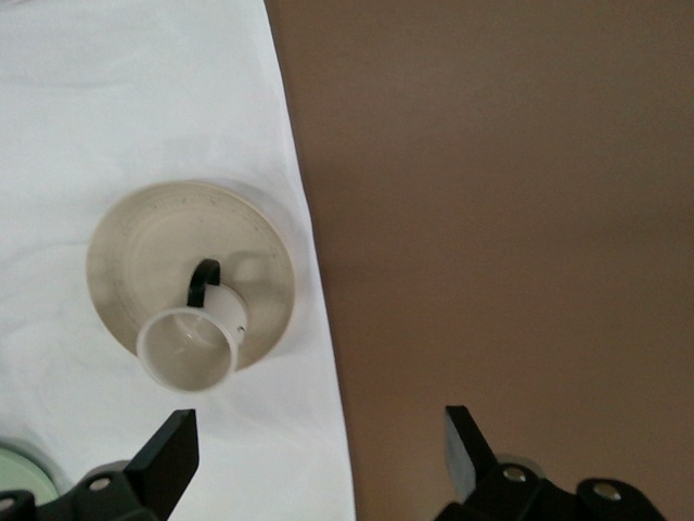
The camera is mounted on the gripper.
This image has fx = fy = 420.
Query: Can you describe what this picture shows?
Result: A white mug with a black handle rests tilted on a beige plate on a white cloth, next to a plain brown surface, with black gripper fingers at the bottom and part of a pale green round object in the lower left corner.
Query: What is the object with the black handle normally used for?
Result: It is normally used for drinking beverages such as coffee or tea.
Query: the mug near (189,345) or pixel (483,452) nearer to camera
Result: pixel (483,452)
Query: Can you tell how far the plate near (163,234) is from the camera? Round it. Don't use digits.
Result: forty-six centimetres
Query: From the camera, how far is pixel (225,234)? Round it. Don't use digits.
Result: forty-six centimetres
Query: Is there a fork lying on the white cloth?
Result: No, there is no fork on the white cloth.
